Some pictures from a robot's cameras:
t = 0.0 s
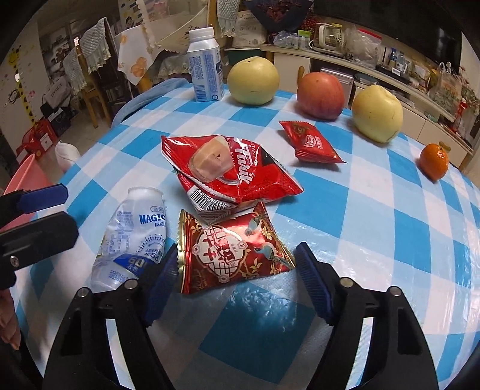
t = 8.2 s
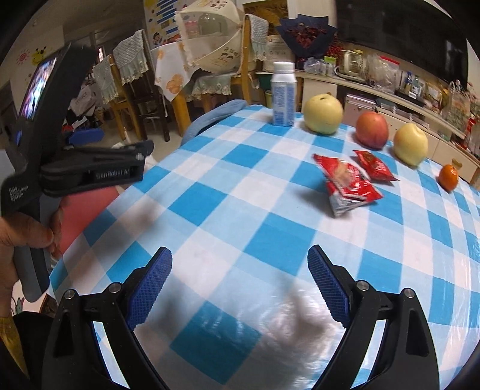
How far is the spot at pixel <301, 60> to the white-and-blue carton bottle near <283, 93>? It comes to 112.0 centimetres.
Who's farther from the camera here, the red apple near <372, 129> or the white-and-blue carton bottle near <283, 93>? The white-and-blue carton bottle is further.
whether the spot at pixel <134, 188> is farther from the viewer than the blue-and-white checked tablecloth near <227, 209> yes
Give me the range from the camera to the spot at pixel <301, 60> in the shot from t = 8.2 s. 100.5 centimetres from the camera.
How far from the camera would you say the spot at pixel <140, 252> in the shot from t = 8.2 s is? 17.4 centimetres or so.
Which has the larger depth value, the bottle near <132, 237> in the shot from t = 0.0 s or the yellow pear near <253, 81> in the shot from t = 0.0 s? The yellow pear, it's more distant.
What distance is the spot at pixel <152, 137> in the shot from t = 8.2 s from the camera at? Approximately 148.3 centimetres.
